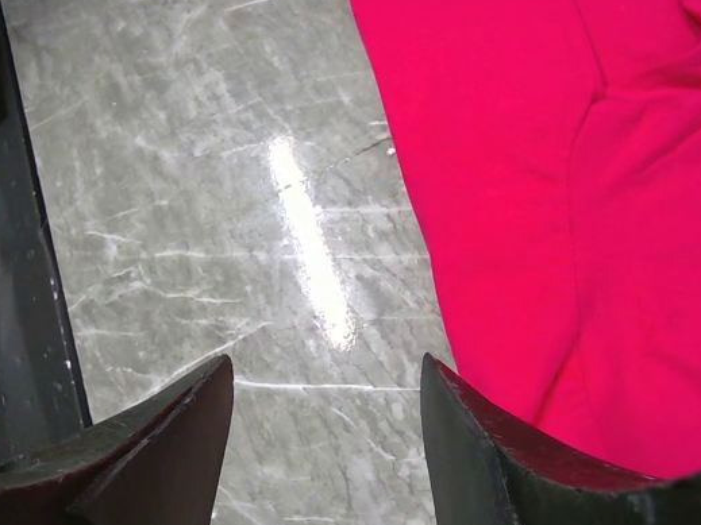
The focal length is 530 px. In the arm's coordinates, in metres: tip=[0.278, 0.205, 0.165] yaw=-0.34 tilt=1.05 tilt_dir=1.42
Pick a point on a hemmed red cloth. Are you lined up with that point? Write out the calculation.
Hemmed red cloth: pixel (577, 124)
Where the gripper would land if lowered vertically: (421, 376)
Gap right in the picture ≈ 0.086 m
Gap up in the picture ≈ 0.130 m
Picture right, in the arm's axes = (cos(yaw), sin(yaw)) = (cos(-0.34), sin(-0.34)) = (0.943, -0.333)
Picture up, in the arm's axes = (-sin(yaw), cos(yaw)) = (0.333, 0.943)
Move = gap right * picture right + gap up * picture up = 0.086 * (0.943, -0.333) + 0.130 * (0.333, 0.943) = (0.124, 0.094) m
New position = tip + move = (0.278, 0.205) + (0.124, 0.094) = (0.402, 0.299) m
Length of the move = sqrt(0.124^2 + 0.094^2) = 0.156 m
Lined up (within 0.02 m)? 0.156 >= 0.02, so no
